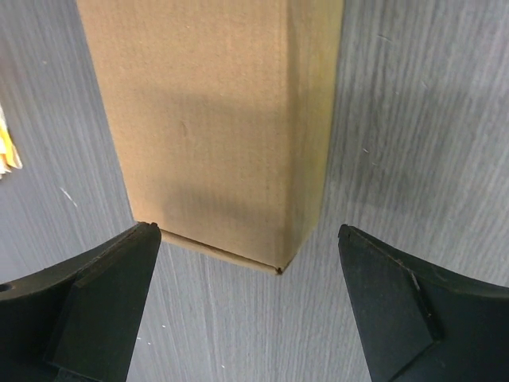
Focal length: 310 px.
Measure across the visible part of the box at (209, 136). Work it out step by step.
True size ~ 10.4 cm
Edges: (113, 136), (328, 136)
Size in the image = 328 - 113 = 215 px
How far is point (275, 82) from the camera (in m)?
0.10
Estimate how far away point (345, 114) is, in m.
0.15
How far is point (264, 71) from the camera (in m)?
0.10
